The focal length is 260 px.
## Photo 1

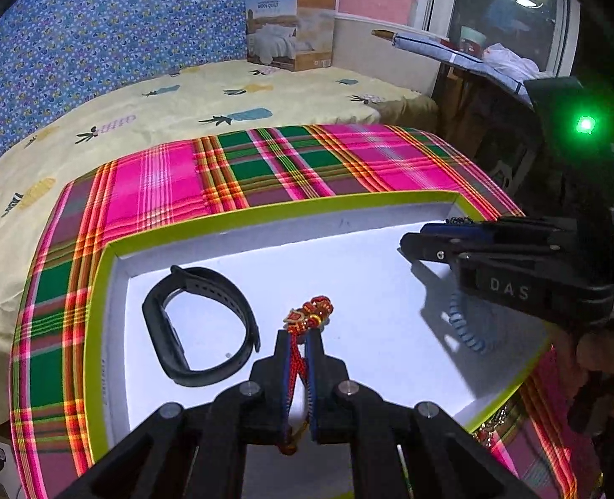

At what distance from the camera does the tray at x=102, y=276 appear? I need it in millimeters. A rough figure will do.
110
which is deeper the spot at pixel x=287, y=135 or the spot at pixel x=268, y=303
spot at pixel x=287, y=135
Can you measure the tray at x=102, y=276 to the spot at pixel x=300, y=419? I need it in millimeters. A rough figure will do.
128
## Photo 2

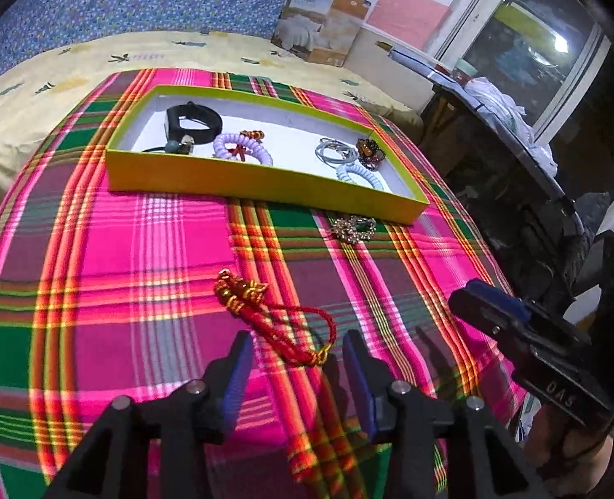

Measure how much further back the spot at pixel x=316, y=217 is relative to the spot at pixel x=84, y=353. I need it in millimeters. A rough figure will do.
125
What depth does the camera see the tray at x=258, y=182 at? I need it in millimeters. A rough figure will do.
172
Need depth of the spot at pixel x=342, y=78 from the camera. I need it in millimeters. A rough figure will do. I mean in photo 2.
1163
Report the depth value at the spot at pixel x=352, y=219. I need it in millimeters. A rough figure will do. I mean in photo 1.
182
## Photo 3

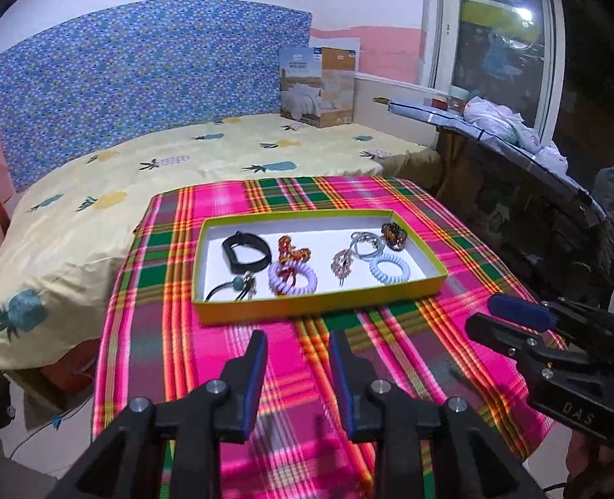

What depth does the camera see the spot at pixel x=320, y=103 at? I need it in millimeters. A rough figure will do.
1326
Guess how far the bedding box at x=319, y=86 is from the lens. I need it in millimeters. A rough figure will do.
1262
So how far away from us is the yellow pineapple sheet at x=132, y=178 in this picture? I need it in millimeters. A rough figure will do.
696
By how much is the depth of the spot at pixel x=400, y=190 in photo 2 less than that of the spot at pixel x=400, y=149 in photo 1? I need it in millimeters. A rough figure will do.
45
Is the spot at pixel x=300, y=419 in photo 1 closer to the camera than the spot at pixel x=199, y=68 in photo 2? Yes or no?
yes
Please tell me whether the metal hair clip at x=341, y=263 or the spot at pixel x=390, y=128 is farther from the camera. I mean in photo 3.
spot at pixel x=390, y=128
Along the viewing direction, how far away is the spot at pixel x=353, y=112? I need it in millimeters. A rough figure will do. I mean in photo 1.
634
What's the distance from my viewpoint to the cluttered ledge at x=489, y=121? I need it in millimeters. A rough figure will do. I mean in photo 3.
578
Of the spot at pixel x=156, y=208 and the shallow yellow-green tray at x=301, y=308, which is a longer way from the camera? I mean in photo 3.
spot at pixel x=156, y=208
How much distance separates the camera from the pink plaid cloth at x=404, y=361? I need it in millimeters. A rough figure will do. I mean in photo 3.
215
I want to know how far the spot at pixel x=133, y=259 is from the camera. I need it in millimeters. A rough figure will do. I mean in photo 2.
122
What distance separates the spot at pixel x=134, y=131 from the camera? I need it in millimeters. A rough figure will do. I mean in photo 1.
480
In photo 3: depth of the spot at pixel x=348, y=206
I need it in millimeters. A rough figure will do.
449
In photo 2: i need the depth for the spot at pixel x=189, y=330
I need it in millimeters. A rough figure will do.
113
